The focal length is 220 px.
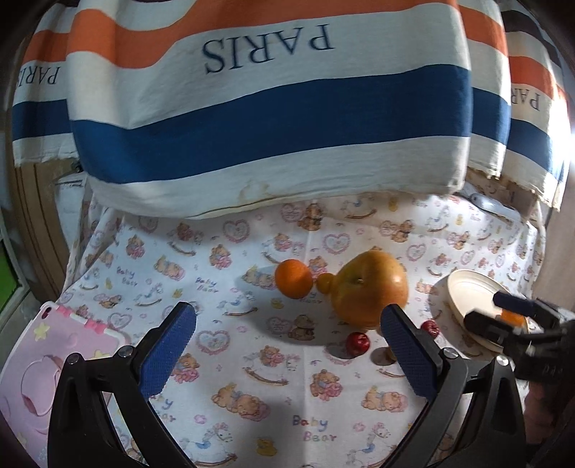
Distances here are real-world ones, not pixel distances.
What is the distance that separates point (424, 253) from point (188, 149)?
349 mm

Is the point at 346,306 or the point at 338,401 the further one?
the point at 346,306

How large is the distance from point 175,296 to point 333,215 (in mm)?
230

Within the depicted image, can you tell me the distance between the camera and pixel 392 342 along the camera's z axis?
9.1 centimetres

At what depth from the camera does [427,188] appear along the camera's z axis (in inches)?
5.97

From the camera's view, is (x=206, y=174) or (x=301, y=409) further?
(x=206, y=174)

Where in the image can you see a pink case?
(43, 370)

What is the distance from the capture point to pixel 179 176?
0.183m

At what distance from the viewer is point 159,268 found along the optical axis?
279 millimetres

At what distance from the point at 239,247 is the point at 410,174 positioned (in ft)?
0.727

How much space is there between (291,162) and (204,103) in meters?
0.102

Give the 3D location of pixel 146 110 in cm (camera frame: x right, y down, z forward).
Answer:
(-13.8, -12.7, 15.6)

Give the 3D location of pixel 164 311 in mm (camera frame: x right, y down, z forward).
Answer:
(-152, 89, 234)

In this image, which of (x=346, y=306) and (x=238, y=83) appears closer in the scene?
(x=238, y=83)

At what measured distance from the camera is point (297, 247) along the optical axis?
29.2 cm

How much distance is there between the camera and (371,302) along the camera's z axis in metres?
0.189

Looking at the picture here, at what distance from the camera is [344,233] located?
28.4cm

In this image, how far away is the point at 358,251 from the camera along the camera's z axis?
0.973 ft
